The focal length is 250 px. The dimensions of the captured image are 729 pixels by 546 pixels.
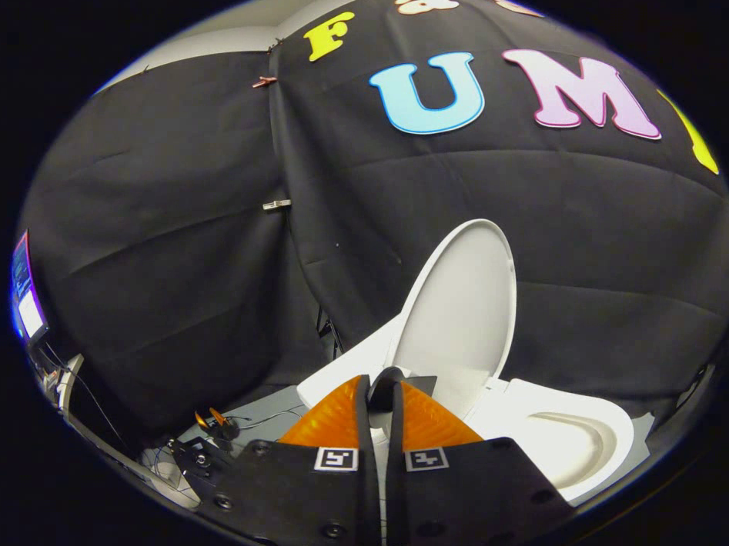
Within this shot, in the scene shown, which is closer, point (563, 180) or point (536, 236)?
point (563, 180)

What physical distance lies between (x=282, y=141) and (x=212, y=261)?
0.671m

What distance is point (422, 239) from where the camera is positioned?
770 millimetres

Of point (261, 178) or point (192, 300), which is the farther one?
point (261, 178)

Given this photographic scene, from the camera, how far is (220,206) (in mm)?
809

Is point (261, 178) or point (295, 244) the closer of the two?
point (261, 178)

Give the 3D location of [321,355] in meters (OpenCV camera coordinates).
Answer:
(-0.232, 0.493, 1.245)

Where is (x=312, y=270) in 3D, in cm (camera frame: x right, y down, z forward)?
(-24.0, -1.5, 113.8)

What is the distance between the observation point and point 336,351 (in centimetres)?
136.5

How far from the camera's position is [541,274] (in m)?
0.539

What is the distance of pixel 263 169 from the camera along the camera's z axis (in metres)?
0.932

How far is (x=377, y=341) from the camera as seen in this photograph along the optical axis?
0.448 m

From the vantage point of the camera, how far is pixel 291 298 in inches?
45.09

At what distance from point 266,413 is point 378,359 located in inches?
38.38

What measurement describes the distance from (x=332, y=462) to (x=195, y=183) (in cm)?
100.5

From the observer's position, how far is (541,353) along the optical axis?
1.939ft

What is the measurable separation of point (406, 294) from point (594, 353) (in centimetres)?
69.7

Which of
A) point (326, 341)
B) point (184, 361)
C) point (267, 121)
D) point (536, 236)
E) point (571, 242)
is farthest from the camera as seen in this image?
point (326, 341)

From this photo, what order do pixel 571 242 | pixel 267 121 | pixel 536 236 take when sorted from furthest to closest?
pixel 267 121
pixel 536 236
pixel 571 242

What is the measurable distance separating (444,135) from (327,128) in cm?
51.2

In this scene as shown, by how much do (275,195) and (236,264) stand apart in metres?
0.374

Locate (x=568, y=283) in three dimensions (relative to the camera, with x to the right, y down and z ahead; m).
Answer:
(0.517, 0.025, 0.490)

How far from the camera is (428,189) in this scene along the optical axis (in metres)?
0.689
